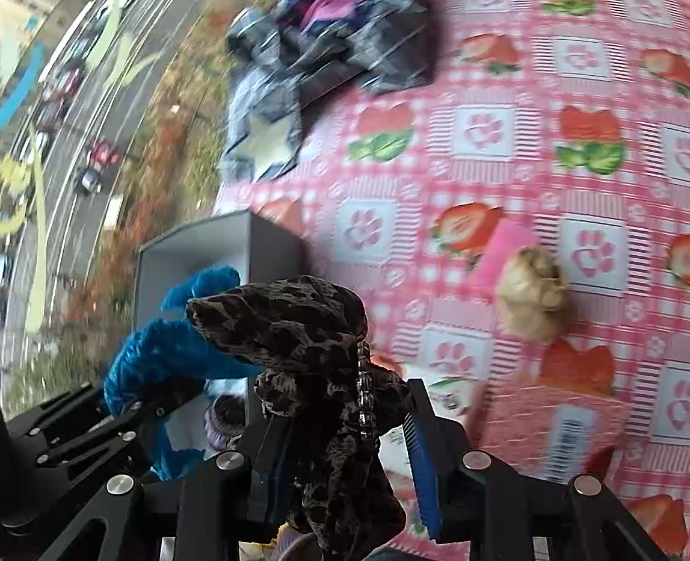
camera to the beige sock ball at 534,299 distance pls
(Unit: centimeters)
Roughly 25.4 cm.
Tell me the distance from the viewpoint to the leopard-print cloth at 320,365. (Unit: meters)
Estimated at 0.093 m.
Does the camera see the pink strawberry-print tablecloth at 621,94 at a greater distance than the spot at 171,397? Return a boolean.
true
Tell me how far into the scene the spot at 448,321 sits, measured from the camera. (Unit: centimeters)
About 34.2 cm.
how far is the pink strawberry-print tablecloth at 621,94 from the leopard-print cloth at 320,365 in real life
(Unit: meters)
Close to 0.437 m.
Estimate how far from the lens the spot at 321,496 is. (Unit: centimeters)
Its depth is about 8.9 cm.
